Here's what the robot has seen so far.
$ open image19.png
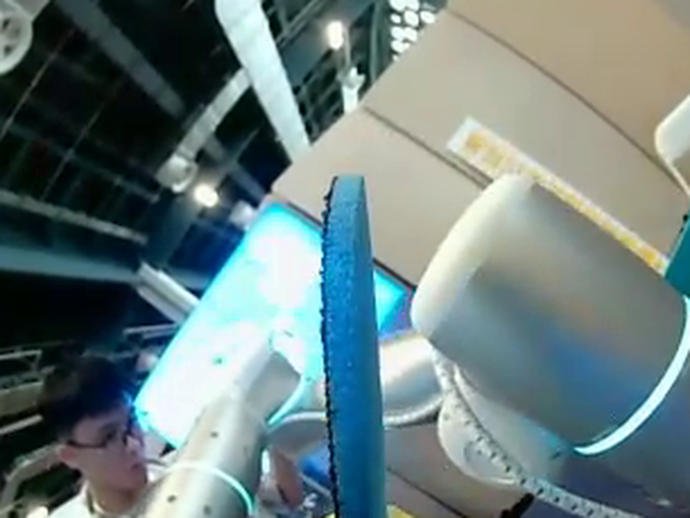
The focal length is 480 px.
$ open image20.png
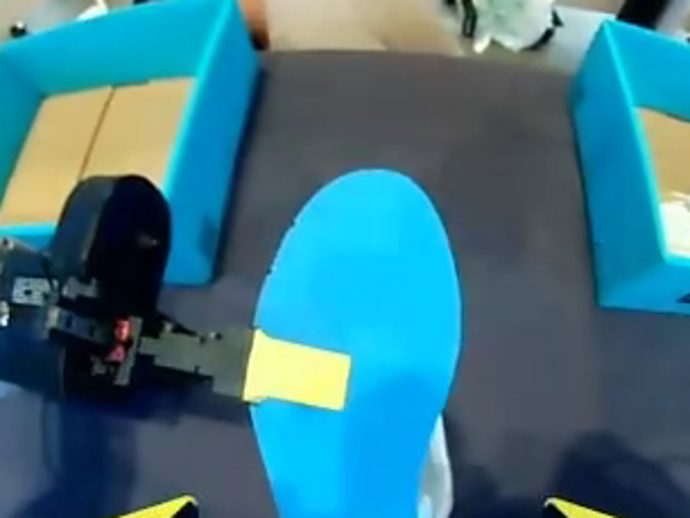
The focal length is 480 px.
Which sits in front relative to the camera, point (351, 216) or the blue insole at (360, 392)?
The blue insole at (360, 392).
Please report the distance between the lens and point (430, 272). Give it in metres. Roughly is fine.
0.2 meters.
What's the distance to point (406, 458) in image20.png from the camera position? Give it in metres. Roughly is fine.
0.2 meters.
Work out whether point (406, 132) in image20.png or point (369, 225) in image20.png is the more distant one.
Point (406, 132) in image20.png.
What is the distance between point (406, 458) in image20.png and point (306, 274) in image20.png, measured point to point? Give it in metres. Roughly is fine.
0.1 meters.
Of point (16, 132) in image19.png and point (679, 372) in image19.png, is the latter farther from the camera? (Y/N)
N.
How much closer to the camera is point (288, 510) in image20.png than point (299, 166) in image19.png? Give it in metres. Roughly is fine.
1.9 meters.
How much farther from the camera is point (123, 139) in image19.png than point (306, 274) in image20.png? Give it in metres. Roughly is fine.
6.5 meters.
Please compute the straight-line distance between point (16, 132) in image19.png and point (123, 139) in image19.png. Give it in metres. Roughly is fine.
1.8 meters.
